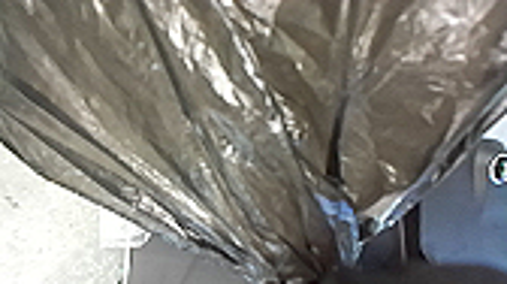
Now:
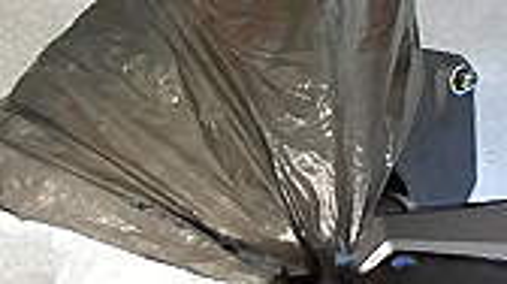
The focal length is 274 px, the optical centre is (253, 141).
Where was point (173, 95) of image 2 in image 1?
out of view
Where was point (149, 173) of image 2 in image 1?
out of view
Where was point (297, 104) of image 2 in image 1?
out of view
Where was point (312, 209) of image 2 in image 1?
out of view
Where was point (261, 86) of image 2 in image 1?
out of view
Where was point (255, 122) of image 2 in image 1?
out of view
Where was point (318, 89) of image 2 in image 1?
out of view
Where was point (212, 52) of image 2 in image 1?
out of view
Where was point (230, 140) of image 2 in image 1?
out of view
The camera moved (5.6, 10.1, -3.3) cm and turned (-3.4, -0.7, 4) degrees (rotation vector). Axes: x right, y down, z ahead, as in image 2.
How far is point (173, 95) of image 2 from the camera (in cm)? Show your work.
Same point in image 1: out of view, so can't triangulate
Estimated depth ≈ 14.7 cm
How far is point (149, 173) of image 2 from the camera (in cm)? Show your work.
Same point in image 1: out of view, so can't triangulate
Estimated depth ≈ 14.4 cm
